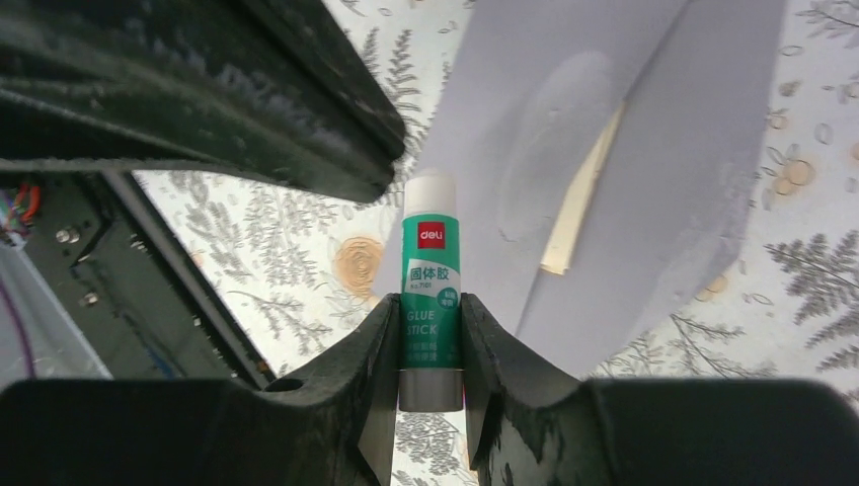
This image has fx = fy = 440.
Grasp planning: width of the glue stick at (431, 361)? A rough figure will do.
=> 2cm
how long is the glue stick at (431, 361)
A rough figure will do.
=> I'd put the glue stick at (431, 361) at 8cm.
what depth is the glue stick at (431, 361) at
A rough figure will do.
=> About 13cm from the camera.
